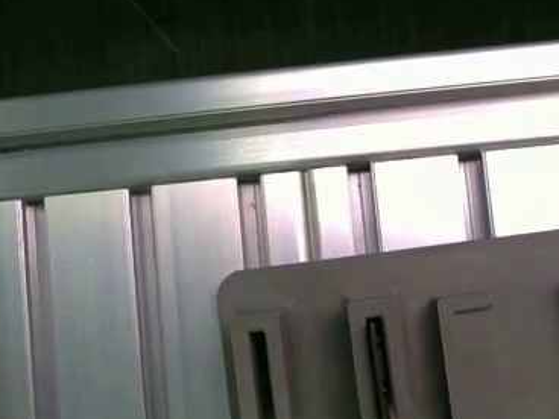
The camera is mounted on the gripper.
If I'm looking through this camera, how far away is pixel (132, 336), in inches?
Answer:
around 8.3 inches
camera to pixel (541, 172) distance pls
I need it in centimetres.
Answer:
around 20.1 centimetres
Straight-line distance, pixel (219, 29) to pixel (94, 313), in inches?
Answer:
around 33.9 inches
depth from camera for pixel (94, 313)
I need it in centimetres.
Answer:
around 21.2 centimetres
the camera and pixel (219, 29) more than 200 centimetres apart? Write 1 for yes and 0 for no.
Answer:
0
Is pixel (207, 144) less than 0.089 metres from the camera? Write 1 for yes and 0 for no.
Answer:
0
